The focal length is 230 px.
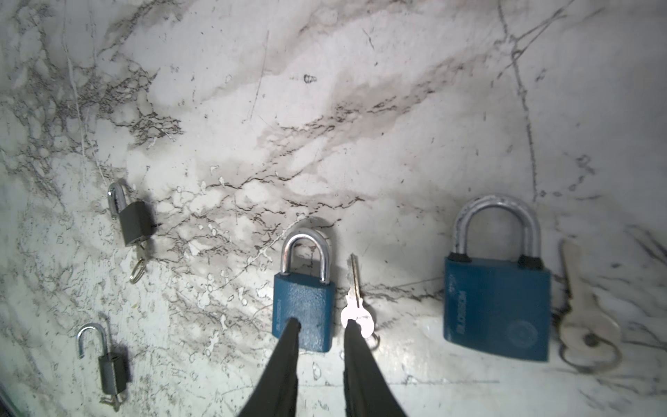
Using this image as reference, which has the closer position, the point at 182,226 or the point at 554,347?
the point at 554,347

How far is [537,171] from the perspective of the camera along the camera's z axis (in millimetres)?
100

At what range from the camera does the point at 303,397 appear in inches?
5.79

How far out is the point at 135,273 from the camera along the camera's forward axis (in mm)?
209

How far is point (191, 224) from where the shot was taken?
0.596 ft

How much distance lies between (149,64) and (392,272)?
0.800 feet

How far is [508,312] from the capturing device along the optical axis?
93 millimetres

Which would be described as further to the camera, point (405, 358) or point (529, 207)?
point (405, 358)

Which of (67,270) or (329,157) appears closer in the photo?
(329,157)

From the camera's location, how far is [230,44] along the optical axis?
0.163 m

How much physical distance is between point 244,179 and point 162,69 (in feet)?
0.394

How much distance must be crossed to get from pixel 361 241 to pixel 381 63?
9.0 cm

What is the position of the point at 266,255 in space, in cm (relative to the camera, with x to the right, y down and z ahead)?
(-3.8, 3.4, 15.5)

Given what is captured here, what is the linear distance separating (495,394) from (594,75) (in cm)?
13.4

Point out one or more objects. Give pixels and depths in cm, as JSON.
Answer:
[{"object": "blue padlock", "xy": [303, 310], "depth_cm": 13.0}, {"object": "key", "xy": [355, 310], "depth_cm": 13.1}, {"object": "worktop", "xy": [325, 108], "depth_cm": 13.7}]

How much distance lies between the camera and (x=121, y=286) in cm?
22.1

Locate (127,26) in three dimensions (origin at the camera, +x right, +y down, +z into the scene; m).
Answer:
(-0.175, -0.145, 0.207)

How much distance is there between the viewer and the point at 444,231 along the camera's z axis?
114 mm
